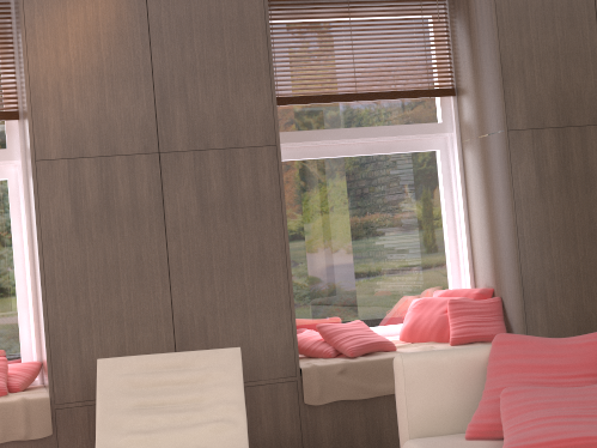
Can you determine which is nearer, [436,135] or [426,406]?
[426,406]

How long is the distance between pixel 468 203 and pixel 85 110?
2.65 m

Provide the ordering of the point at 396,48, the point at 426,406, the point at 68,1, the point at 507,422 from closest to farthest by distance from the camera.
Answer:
the point at 507,422 < the point at 426,406 < the point at 68,1 < the point at 396,48

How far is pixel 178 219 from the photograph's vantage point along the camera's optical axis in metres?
5.89

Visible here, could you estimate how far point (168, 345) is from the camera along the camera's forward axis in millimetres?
5844

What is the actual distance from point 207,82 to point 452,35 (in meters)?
1.92

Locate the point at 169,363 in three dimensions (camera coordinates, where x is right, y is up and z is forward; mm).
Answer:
(-620, -668, 5075)

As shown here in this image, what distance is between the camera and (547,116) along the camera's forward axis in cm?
656

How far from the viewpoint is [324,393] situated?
6068 millimetres

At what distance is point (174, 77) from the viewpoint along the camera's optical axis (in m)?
5.91

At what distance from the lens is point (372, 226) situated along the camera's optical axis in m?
6.98

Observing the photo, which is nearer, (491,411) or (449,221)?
(491,411)

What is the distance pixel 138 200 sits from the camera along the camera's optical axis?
19.1 feet

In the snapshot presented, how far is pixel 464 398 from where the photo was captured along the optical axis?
4.30 meters

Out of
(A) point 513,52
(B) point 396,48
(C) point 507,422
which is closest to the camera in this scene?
(C) point 507,422

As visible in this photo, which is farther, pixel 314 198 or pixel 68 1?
pixel 314 198

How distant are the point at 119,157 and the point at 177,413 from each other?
1.58 meters

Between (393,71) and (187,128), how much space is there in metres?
1.65

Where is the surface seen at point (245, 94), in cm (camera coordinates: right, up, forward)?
(-30, 74, 603)

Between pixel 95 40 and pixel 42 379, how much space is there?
202cm

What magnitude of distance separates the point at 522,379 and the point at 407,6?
349cm

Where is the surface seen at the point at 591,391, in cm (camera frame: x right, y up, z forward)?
(105, -60, 387)

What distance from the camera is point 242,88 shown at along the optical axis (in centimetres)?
602
